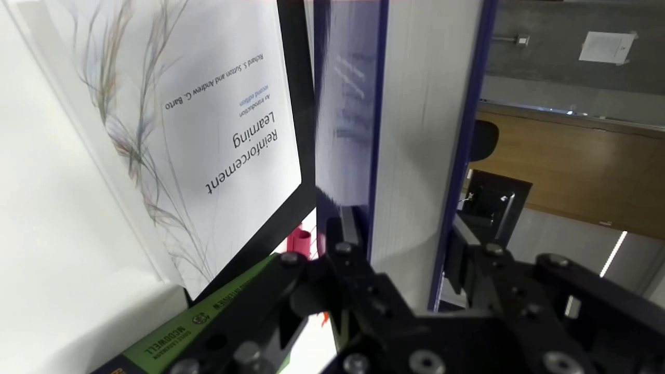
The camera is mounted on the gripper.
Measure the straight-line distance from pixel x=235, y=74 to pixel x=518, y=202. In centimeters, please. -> about 255.6 cm
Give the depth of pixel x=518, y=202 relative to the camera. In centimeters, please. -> about 242.7 cm
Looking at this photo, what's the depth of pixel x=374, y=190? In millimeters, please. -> about 137 mm
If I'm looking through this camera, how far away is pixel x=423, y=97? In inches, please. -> about 4.8 in
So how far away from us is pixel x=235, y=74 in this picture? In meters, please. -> about 0.283 m
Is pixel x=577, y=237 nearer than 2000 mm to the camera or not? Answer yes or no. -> no
